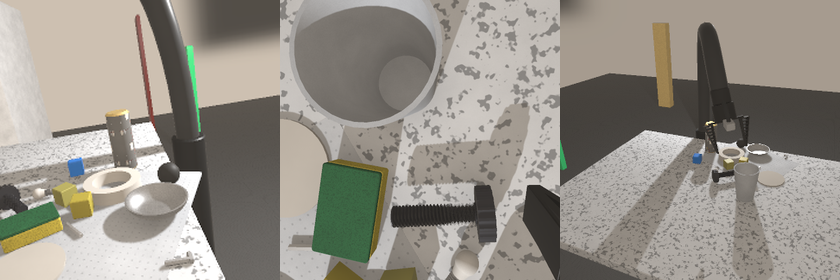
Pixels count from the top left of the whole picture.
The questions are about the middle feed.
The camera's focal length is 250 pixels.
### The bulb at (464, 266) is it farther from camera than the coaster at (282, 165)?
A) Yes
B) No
B) No

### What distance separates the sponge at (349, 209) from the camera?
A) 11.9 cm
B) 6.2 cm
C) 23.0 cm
C) 23.0 cm

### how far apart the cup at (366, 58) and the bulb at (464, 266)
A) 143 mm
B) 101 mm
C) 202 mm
C) 202 mm

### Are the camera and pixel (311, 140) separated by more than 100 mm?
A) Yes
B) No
A) Yes

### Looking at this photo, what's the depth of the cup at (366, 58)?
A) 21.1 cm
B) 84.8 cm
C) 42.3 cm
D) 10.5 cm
A) 21.1 cm

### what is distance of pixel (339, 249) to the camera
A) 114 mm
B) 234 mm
B) 234 mm

